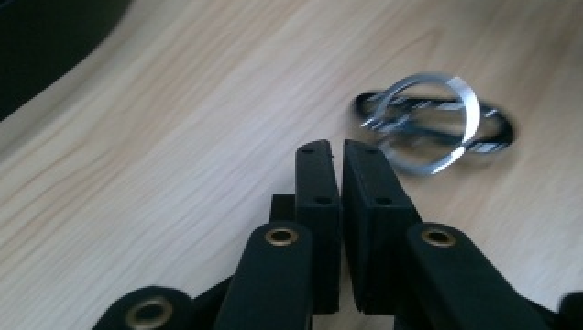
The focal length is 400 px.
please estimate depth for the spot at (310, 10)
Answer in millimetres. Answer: 152 millimetres
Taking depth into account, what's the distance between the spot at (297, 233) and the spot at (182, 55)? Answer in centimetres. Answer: 9.8 centimetres
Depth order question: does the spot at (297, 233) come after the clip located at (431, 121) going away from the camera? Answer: No
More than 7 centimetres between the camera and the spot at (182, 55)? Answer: Yes
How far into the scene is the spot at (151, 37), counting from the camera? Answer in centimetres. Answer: 14.7 centimetres
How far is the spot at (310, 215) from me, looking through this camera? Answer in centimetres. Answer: 7.3 centimetres
